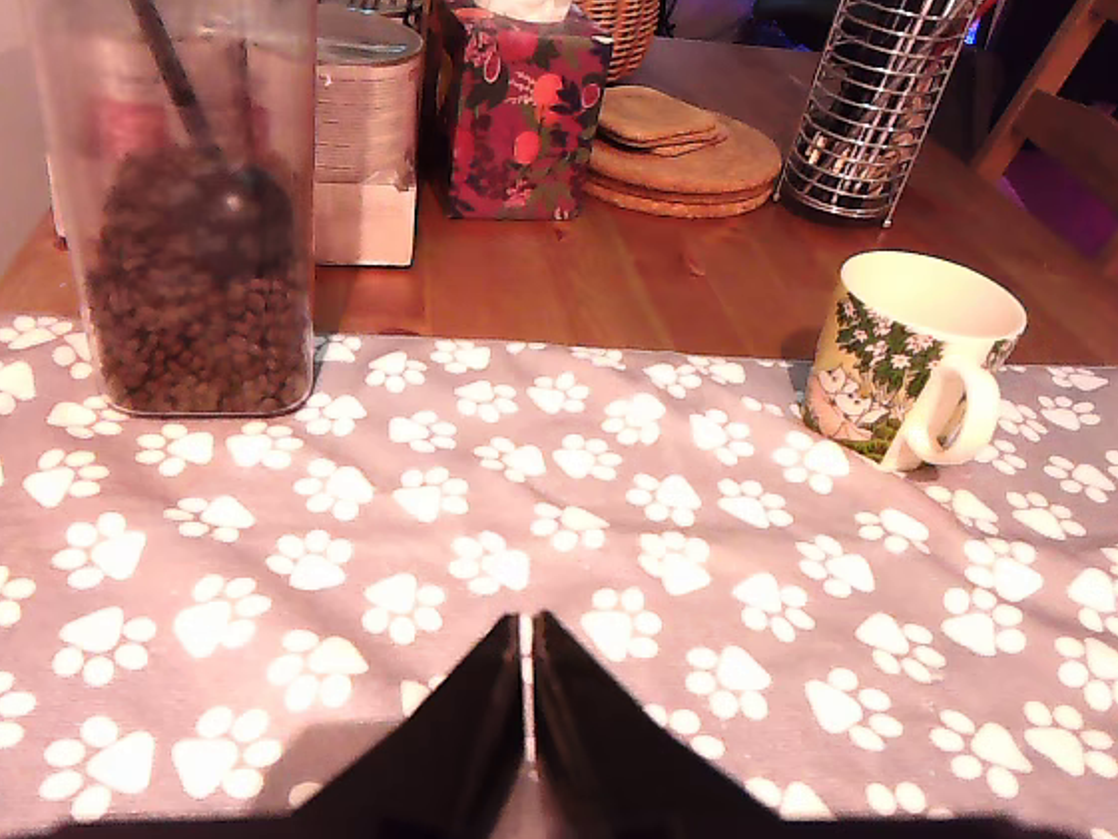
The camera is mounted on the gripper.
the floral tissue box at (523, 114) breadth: 10.6cm.
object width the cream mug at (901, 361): 8.2cm.
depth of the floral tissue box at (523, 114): 57.5cm.
